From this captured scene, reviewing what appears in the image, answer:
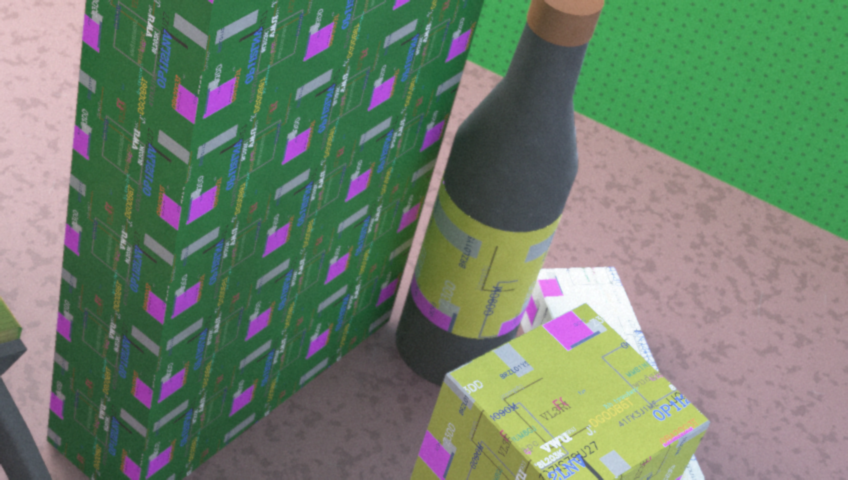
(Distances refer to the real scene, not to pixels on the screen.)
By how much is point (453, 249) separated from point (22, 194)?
0.810ft

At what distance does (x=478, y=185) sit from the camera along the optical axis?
0.76m

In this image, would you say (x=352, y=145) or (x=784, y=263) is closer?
(x=352, y=145)

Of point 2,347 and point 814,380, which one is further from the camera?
point 814,380

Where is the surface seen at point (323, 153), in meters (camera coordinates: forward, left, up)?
(0.689, 0.042, 0.036)

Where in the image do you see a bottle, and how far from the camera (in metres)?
(499,199), 0.759 metres

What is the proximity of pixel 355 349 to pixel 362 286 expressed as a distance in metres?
0.05

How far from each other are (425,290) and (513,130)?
113mm

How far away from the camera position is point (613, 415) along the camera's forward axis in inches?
23.37

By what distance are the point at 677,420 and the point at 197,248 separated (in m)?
0.20

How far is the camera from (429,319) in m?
0.82

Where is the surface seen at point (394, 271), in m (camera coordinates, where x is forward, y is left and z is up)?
(0.836, 0.015, -0.016)

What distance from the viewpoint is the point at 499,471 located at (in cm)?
58.7

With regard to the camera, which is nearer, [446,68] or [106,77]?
[106,77]

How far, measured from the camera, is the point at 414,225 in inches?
32.30

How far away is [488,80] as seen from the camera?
3.401 ft

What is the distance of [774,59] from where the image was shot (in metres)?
1.02

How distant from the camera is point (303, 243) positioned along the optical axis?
0.73m
